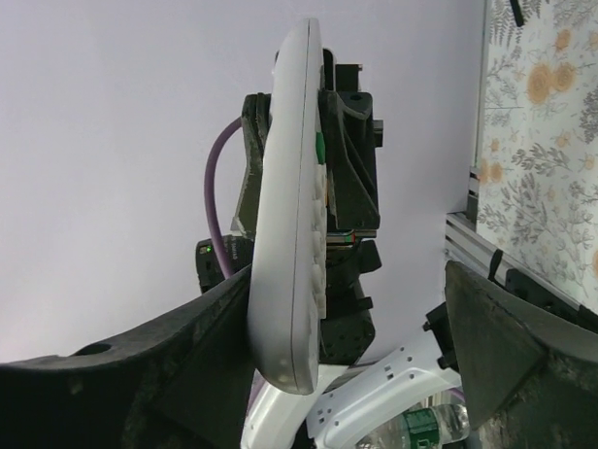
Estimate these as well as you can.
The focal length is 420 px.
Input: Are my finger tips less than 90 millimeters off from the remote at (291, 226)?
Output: Yes
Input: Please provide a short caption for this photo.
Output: Robotic arms beside a floral-patterned surface
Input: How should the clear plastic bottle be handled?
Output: Grip gently to avoid crushing it.
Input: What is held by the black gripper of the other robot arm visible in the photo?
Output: It is holding a long white object with raised buttons that resembles a remote control.
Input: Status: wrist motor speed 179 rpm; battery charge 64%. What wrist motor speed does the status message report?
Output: 179 rpm
